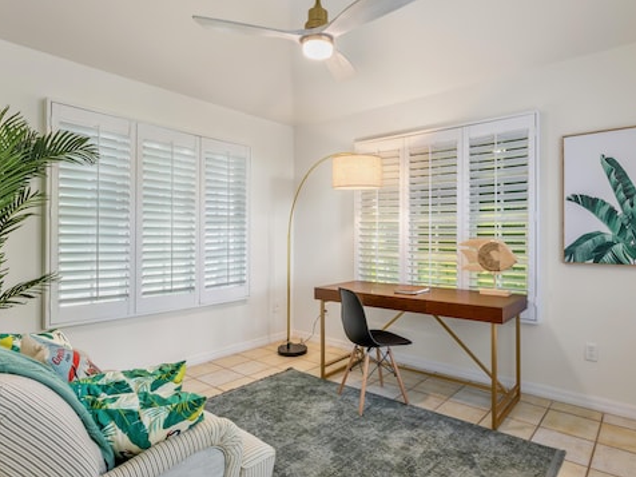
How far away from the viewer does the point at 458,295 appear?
296 centimetres

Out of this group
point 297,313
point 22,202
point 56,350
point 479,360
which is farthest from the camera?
point 297,313

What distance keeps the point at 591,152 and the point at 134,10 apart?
3416mm

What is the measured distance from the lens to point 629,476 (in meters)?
1.93

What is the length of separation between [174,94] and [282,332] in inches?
109

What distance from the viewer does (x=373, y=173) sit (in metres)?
3.24

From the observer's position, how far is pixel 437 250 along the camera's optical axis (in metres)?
3.46

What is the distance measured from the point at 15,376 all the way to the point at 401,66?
3322mm

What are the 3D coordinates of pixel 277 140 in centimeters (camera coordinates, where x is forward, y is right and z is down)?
(463, -46, -114)

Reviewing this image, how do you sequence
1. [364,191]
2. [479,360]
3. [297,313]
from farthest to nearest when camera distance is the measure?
[297,313] → [364,191] → [479,360]

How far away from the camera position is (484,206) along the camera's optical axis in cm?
315

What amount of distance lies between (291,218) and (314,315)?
1.18m

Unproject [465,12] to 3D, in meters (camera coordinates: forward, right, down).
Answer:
(2.73, 1.06, -1.62)

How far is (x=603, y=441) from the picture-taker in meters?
2.26

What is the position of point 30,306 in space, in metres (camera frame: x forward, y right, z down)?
(3.01, -2.04, 0.49)

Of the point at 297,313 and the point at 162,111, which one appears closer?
the point at 162,111

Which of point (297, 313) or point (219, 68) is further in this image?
point (297, 313)

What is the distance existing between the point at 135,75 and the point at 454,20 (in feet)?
8.62

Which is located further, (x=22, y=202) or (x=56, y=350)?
(x=22, y=202)

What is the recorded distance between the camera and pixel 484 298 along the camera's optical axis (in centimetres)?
281

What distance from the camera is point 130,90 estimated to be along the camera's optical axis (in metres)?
3.50

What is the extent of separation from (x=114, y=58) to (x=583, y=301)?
159 inches

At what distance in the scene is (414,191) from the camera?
361cm
